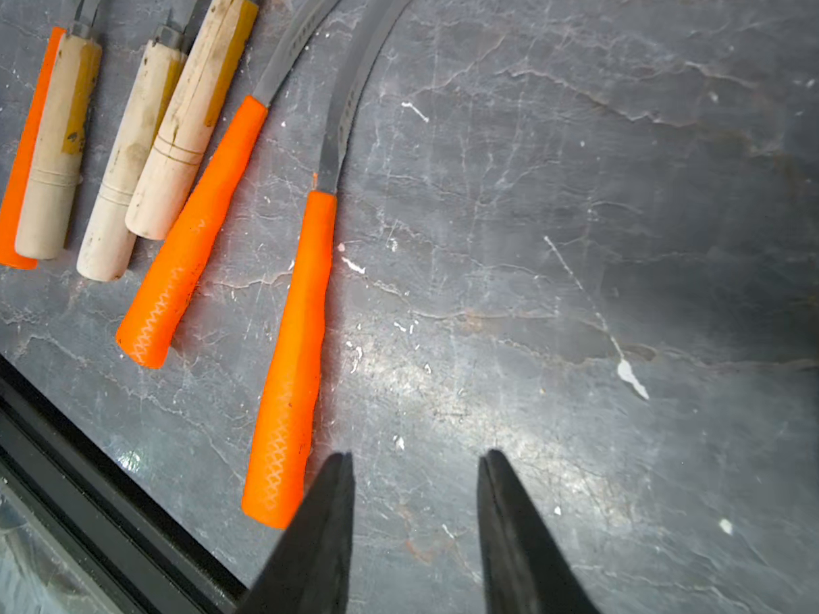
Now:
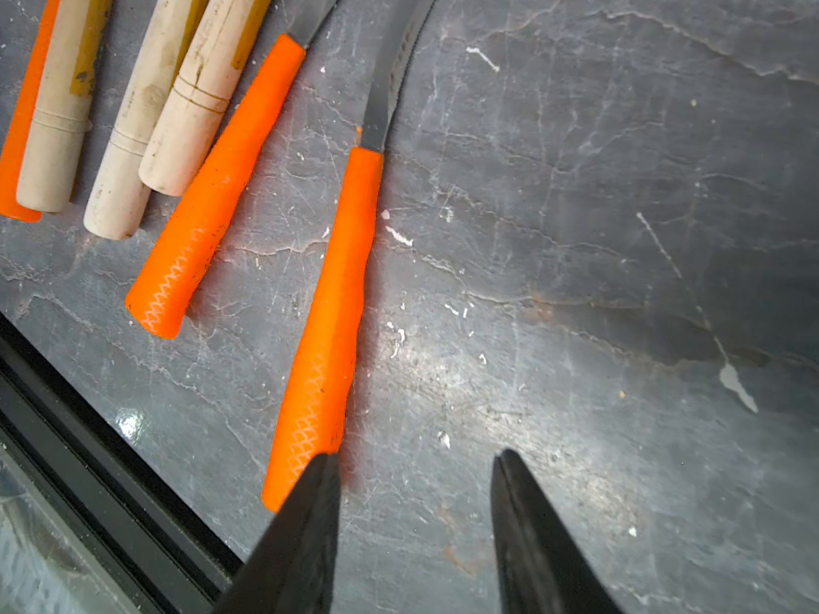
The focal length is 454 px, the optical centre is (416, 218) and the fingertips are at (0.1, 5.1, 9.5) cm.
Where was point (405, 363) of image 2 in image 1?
[363, 377]
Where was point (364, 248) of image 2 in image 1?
[323, 278]
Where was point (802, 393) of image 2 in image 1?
[681, 380]
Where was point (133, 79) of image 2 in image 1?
[118, 138]
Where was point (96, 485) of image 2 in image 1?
[93, 510]
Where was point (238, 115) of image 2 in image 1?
[211, 166]
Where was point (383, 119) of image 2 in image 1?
[335, 165]
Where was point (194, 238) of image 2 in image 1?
[175, 276]
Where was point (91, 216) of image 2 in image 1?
[83, 261]
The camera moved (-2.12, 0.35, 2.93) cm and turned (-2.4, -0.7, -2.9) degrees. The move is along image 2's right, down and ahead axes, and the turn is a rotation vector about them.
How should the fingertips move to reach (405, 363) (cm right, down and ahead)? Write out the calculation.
Same point in image 1: (363, 377)
Lens distortion: small
Without the rotation = (363, 377) rotated by (2.4, 0.7, 2.9) degrees = (362, 353)
Disparity in x = 362 - 405 = -43 px
Pixels from centre = 362 - 416 = -54 px
Depth = (focal length * move right - pixels from centre * move ahead) / disparity = (454 * (-2.12) - (-54) * 2.93) / (-43) = (-962.48 - (-158.22)) / (-43) = -804.26 / (-43) = 18.7 cm
Right of the camera: about -0.4 cm
Down from the camera: about 5.6 cm
From the fingertips = (right, down, depth) - fingertips = (-0.4, 5.6, 18.7) - (0.1, 5.1, 9.5) = (-0.5, 0.5, 9.2) cm
Would the fingertips close on that exact spot? no
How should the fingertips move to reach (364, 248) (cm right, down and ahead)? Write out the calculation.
Same point in image 1: (323, 278)
Lens distortion: small
Without the rotation = (323, 278) rotated by (2.4, 0.7, 2.9) degrees = (327, 254)
Disparity in x = 327 - 364 = -37 px
Pixels from centre = 327 - 416 = -89 px
Depth = (focal length * move right - pixels from centre * move ahead) / disparity = (454 * (-2.12) - (-89) * 2.93) / (-37) = (-962.48 - (-260.77)) / (-37) = -701.71 / (-37) = 19.0 cm
Right of the camera = (x - centre x) * depth / focal length = (364 - 416) * 19.0 / 454 = -2.2 cm
Down from the camera = (y - centre y) * depth / focal length = (248 - 218) * 19.0 / 454 = 1.3 cm
From the fingertips = (right, down, depth) - fingertips = (-2.2, 1.3, 19.0) - (0.1, 5.1, 9.5) = (-2.3, -3.8, 9.5) cm
Would the fingertips close on that exact spot? no
